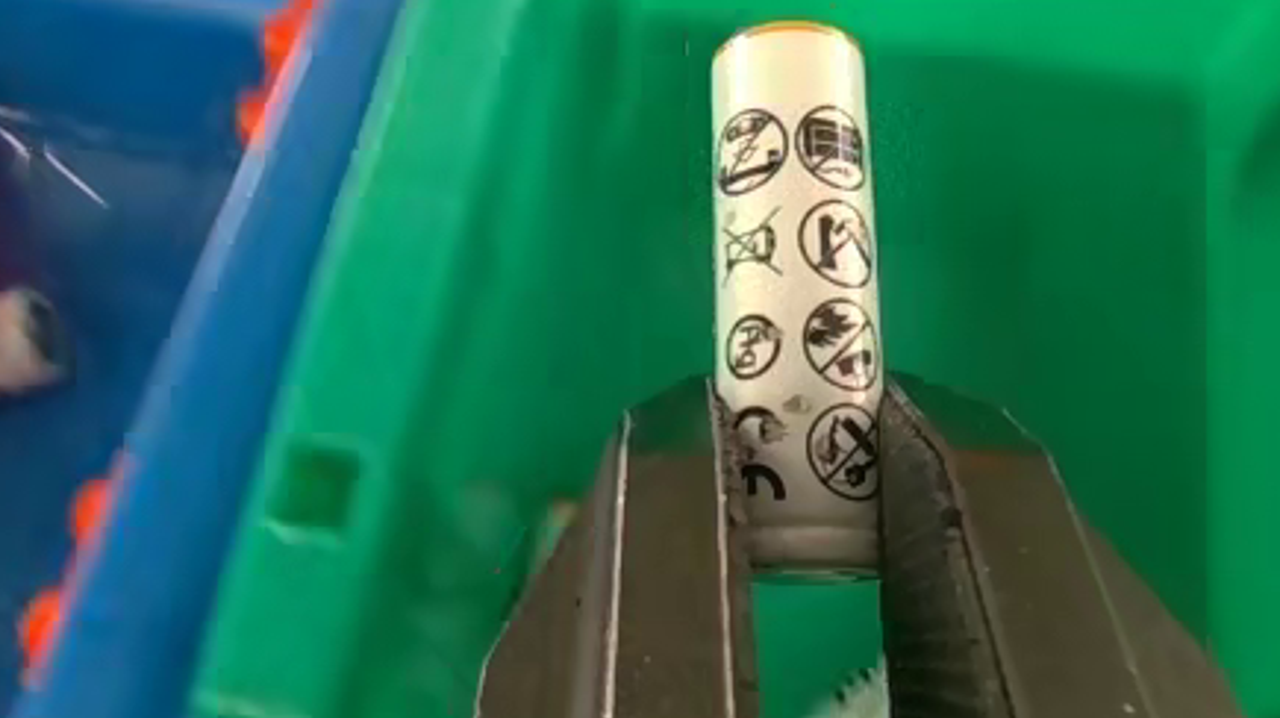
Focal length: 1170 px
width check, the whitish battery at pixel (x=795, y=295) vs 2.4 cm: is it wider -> No.
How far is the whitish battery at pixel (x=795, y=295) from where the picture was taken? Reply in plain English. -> In camera coordinates, the whitish battery at pixel (x=795, y=295) has a depth of 0.094 m.
